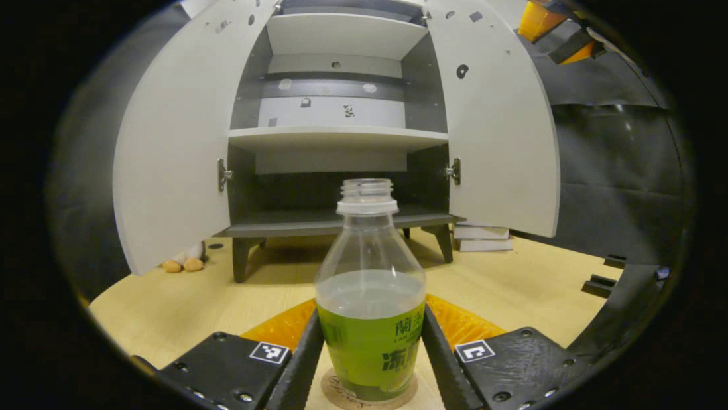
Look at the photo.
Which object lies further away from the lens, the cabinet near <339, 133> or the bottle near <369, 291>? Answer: That's the cabinet.
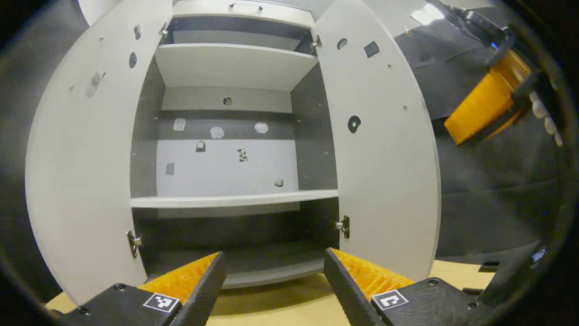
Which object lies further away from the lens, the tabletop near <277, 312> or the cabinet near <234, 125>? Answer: That's the cabinet.
